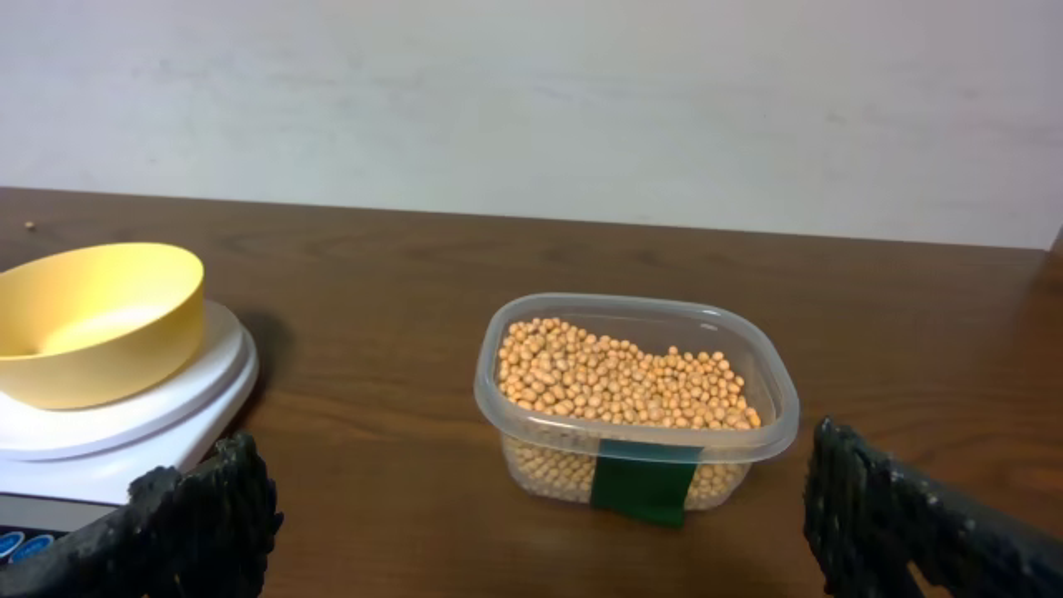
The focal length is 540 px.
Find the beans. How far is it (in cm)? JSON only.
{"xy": [623, 381], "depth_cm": 29.9}
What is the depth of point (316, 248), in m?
0.534
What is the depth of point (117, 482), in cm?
26.4
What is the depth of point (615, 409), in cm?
27.4
